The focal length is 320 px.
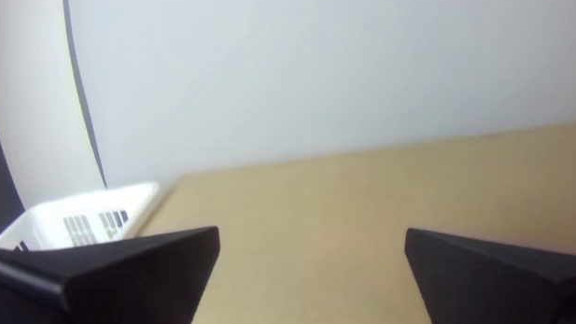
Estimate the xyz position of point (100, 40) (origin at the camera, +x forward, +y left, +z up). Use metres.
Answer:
(0.642, 0.458, 0.287)

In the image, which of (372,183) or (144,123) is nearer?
(372,183)

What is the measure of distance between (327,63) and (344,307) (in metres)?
0.488

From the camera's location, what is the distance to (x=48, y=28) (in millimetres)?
634

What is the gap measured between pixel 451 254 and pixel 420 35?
604mm

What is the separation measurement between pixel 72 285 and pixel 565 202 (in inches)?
17.67

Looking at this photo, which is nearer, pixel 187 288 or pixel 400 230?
pixel 187 288

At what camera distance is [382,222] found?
34.6cm

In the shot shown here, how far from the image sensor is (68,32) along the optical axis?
0.640m

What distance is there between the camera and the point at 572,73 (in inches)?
20.75

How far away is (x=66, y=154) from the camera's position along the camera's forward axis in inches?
30.69

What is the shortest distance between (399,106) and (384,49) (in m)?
0.125

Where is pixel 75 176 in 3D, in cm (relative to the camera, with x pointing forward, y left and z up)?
(80.6, 63.4, -4.5)

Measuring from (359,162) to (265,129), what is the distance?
9.84 inches

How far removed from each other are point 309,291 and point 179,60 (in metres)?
0.561

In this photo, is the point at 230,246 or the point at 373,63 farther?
the point at 373,63

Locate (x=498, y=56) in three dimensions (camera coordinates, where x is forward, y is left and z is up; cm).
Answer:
(55.6, -44.7, 22.6)

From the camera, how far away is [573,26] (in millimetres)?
481

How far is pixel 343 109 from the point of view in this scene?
649mm

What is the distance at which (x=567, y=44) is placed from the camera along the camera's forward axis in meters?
0.504

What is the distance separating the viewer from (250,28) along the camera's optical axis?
0.602 metres

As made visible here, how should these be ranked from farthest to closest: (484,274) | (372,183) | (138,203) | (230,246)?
(138,203), (372,183), (230,246), (484,274)

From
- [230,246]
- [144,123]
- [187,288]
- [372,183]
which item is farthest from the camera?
[144,123]
